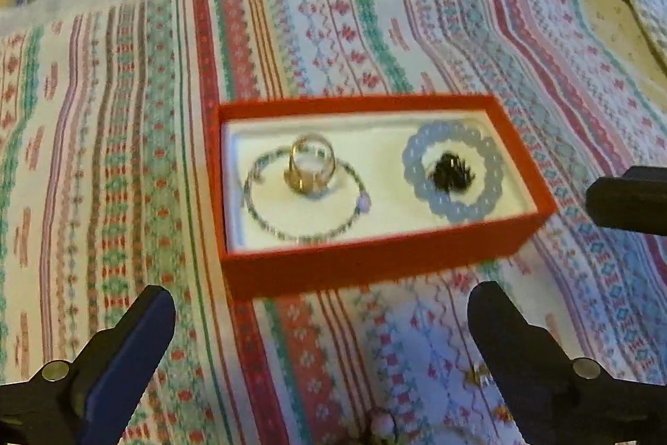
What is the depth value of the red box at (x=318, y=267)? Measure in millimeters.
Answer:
176 mm
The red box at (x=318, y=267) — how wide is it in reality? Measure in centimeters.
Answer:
10.6 cm
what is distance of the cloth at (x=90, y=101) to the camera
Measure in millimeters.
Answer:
266 mm
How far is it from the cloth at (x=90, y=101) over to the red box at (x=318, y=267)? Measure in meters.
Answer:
0.232 m
